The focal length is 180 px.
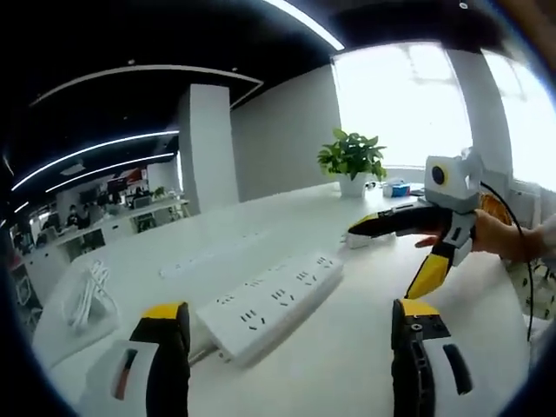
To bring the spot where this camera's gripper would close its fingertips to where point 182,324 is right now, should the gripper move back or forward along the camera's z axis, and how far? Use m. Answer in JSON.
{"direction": "back", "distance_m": 0.051}

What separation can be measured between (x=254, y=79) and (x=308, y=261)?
10.633ft

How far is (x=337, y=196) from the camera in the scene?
3.073ft

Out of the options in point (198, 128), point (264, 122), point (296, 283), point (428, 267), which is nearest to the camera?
point (428, 267)

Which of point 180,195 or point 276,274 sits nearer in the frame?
point 276,274

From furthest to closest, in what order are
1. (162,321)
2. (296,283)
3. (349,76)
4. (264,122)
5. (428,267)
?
(264,122)
(349,76)
(296,283)
(428,267)
(162,321)

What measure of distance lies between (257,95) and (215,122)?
1.053 m

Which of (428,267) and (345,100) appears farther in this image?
(345,100)

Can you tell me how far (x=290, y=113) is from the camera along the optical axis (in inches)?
102.42

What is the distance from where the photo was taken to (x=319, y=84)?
2130mm

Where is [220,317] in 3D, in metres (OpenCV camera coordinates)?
(-0.068, 0.101, 0.160)

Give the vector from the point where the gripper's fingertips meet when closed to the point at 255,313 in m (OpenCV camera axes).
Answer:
(-0.029, 0.047, 0.045)

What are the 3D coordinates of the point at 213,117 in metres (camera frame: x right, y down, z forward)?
(-1.193, -1.639, 2.495)

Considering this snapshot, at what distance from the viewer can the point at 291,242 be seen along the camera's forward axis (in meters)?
0.415

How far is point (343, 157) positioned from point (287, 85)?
250.1 cm

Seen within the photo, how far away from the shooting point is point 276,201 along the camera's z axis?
1001 millimetres

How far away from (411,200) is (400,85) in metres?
1.848

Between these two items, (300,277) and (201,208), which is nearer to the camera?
(300,277)

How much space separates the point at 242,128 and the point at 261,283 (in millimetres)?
3844

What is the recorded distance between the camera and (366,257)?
304 mm

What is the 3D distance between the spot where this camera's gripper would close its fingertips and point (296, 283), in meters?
0.096

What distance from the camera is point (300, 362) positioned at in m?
0.130

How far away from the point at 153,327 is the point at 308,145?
2781 millimetres

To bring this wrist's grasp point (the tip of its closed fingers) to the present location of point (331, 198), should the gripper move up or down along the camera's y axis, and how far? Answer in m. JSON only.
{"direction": "up", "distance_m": 0.152}

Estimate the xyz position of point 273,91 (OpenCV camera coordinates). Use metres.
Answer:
(-0.236, -2.230, 2.671)

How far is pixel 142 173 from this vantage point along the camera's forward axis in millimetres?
4071

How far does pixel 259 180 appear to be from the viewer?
3.475 metres
